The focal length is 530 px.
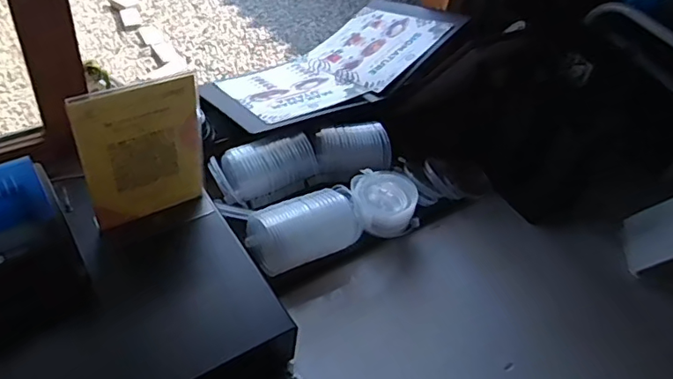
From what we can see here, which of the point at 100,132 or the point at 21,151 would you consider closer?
the point at 100,132

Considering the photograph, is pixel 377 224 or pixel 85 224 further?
pixel 377 224

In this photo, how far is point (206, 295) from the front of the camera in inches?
26.18

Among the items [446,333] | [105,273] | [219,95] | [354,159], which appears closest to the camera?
[105,273]

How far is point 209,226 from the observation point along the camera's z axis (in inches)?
29.19

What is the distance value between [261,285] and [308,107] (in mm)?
370

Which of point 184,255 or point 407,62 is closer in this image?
point 184,255

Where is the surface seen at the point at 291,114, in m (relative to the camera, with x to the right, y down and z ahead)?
(-0.080, -0.131, 0.906)

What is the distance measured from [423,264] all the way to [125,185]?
0.444m

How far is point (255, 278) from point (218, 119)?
0.370 m

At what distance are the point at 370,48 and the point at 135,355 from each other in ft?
2.434

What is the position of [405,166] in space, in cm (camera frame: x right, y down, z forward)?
(11.9, -4.2, 92.6)

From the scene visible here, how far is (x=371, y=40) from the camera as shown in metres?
1.102

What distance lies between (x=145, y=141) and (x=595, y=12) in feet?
2.924

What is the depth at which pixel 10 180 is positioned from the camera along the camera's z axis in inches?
23.65

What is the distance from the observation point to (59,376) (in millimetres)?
575

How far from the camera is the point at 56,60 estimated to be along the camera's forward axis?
0.724m

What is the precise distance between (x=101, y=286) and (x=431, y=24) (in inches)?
30.01

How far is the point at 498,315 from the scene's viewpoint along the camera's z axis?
0.781 metres

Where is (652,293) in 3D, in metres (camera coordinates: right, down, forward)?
(0.493, 0.161, 0.863)

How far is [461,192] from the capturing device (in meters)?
0.916

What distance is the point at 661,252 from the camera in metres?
0.836

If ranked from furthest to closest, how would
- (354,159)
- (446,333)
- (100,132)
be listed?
1. (354,159)
2. (446,333)
3. (100,132)
